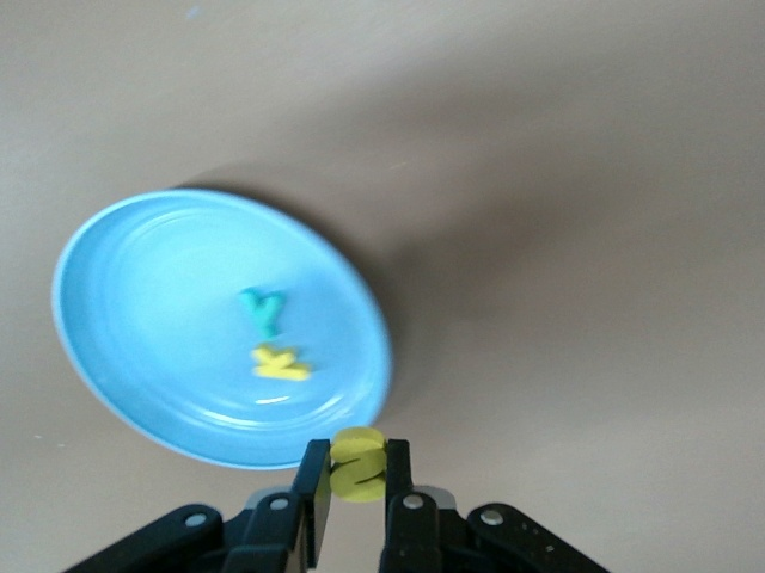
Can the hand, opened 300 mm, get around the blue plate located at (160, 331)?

Yes

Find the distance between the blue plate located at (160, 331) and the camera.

Approx. 292 mm

